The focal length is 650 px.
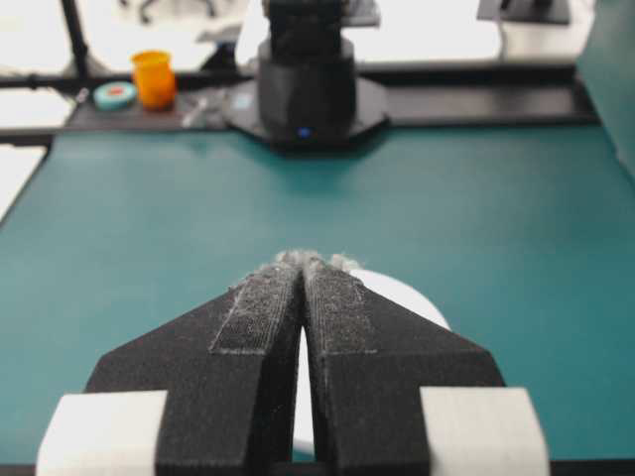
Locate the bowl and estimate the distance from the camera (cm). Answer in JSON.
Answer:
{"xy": [407, 297], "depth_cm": 44.6}

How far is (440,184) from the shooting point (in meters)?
0.676

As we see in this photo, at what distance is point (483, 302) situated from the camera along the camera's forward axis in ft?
1.744

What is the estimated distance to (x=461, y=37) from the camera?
43.06 inches

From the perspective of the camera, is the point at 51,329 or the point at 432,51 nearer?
the point at 51,329

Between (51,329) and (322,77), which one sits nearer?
(51,329)

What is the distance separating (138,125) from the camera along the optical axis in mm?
783

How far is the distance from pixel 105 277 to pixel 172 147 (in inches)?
8.98

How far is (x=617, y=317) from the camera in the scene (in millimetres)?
516

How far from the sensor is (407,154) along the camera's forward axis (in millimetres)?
727

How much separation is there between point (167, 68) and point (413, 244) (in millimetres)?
428

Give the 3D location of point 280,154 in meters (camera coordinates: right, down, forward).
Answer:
(-0.037, -0.105, 0.726)

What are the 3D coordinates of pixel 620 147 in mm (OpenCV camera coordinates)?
(339, -111, 711)

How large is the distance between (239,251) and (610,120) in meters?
0.467

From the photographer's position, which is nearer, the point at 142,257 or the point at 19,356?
the point at 19,356

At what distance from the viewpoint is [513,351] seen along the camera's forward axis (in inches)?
19.26

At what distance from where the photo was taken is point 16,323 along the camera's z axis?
0.512 m

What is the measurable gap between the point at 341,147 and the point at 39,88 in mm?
471
